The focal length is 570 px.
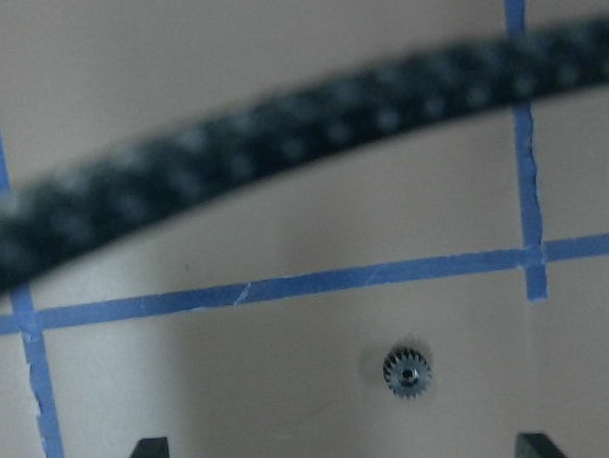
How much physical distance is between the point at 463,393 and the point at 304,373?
79 millimetres

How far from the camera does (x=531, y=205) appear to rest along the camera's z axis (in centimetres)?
26.9

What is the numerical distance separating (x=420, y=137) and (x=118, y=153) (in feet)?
0.46

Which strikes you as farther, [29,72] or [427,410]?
[427,410]

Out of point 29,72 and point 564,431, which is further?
point 564,431

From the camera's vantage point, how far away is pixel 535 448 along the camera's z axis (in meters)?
0.13

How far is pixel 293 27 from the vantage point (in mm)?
257

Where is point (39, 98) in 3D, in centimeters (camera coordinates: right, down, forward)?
(-12.0, -5.9, 25.7)

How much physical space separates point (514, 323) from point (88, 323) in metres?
0.20

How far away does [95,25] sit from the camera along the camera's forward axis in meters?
0.25

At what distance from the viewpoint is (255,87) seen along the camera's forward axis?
0.850 feet

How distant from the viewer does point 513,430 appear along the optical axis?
11.01 inches

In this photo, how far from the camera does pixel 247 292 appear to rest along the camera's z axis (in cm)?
26.9

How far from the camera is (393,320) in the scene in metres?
0.27

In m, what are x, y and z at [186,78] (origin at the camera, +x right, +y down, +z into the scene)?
(-0.054, -0.068, 0.258)

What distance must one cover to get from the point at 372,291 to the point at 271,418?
80mm

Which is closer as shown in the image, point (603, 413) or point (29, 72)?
point (29, 72)

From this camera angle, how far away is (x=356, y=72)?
0.853 ft

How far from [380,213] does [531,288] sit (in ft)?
0.27

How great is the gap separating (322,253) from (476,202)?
0.08 metres

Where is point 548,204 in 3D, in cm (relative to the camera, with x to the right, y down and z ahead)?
(11.5, -1.1, 26.9)
